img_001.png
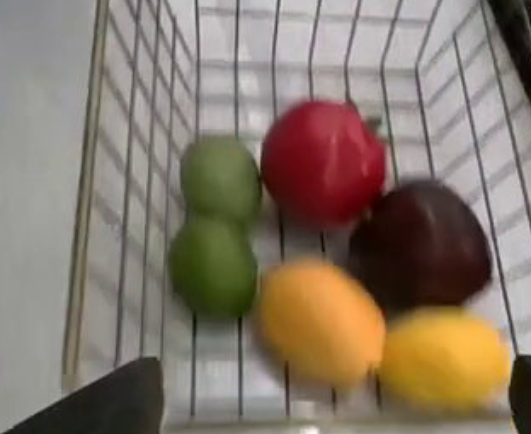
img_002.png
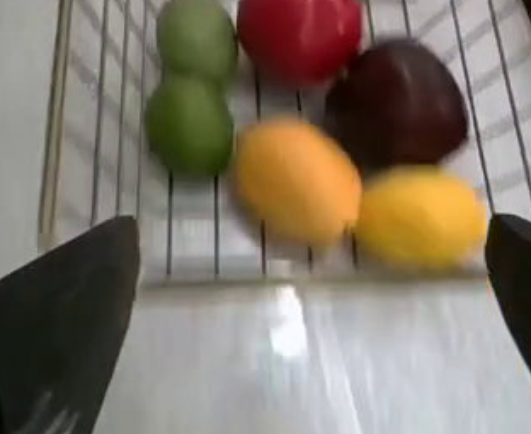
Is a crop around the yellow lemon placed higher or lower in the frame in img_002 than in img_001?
higher
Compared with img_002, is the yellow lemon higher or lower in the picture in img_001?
lower
